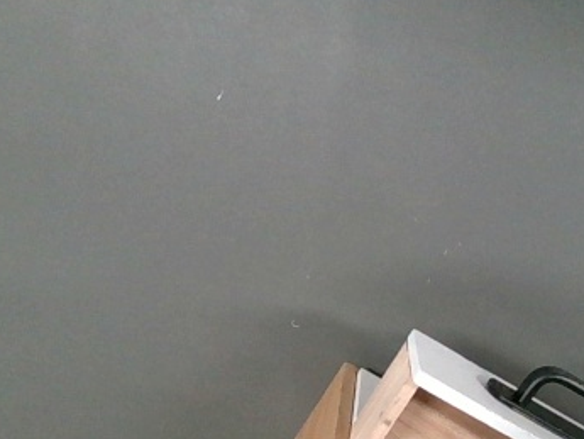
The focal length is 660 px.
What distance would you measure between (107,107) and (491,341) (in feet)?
1.274

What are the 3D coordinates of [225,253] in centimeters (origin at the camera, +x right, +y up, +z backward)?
(-5.7, -3.1, -58.4)

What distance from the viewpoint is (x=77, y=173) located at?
591 millimetres

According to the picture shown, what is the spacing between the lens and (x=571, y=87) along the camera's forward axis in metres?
0.524

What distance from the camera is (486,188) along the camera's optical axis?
1.790 feet

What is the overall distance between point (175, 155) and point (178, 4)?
12.0 cm

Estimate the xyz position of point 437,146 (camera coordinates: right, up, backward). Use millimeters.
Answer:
(121, 60, -546)

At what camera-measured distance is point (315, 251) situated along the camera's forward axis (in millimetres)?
574

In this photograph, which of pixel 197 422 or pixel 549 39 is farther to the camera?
pixel 197 422

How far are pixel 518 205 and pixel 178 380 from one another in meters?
0.344

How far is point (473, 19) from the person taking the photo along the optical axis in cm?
52.7

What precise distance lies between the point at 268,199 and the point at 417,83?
156 millimetres

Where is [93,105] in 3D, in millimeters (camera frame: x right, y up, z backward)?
(-166, 94, -579)

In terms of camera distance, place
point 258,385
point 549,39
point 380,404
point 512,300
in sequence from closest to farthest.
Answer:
1. point 380,404
2. point 549,39
3. point 512,300
4. point 258,385

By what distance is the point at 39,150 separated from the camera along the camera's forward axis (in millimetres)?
592

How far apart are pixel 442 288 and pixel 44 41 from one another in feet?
1.295

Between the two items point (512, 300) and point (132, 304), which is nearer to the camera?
point (512, 300)

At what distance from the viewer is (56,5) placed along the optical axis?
0.570 metres

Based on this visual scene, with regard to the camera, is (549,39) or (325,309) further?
(325,309)

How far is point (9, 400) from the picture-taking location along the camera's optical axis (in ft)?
2.088

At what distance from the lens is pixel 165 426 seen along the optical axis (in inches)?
24.38

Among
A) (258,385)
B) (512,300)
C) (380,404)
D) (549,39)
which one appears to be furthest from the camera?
(258,385)

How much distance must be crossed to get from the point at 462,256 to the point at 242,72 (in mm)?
241
